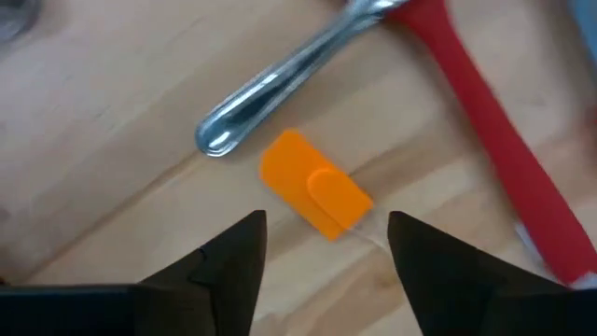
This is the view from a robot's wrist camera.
Q1. Estimate the camera's range to the small orange block at pixel [312, 190]. In inches, please. Return JSON.
A1. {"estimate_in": 6.1}

Q2. what depth is pixel [217, 42] at
In inches, please. Return JSON.
A2. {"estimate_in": 5.6}

Q3. For my depth test, please say which of pixel [329, 17] and pixel [238, 264] is the farther object. Return JSON.
A3. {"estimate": "pixel [329, 17]"}

Q4. Distance from camera: which is greater, pixel [159, 290] or pixel [330, 29]? Return JSON.
A4. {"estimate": "pixel [330, 29]"}

Q5. Measured from the camera, is pixel [219, 127] farther than pixel [385, 259]? Return JSON.
A5. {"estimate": false}

